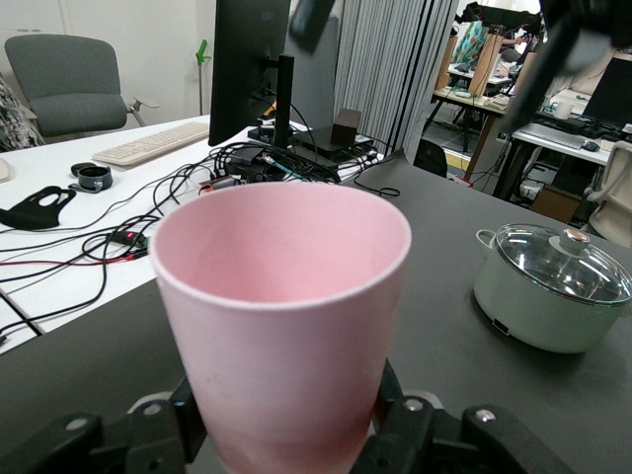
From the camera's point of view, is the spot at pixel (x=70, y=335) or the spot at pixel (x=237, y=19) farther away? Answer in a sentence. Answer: Of the two, the spot at pixel (x=237, y=19) and the spot at pixel (x=70, y=335), the farther is the spot at pixel (x=237, y=19).
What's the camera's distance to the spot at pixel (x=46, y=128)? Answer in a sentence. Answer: The spot at pixel (x=46, y=128) lies at roughly 1.71 m from the camera.
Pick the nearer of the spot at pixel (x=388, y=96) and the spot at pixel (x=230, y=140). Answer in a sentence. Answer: In this photo, of the spot at pixel (x=388, y=96) and the spot at pixel (x=230, y=140), the one closer to the camera is the spot at pixel (x=230, y=140).
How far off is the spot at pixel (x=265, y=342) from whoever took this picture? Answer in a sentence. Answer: From the look of it, the spot at pixel (x=265, y=342) is 0.08 m from the camera.
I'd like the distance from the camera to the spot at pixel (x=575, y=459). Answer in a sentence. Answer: Looking through the camera, the spot at pixel (x=575, y=459) is about 0.52 m away.
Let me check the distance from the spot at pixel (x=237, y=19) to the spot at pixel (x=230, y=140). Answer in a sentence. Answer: Between the spot at pixel (x=237, y=19) and the spot at pixel (x=230, y=140), the distance is 0.57 m.
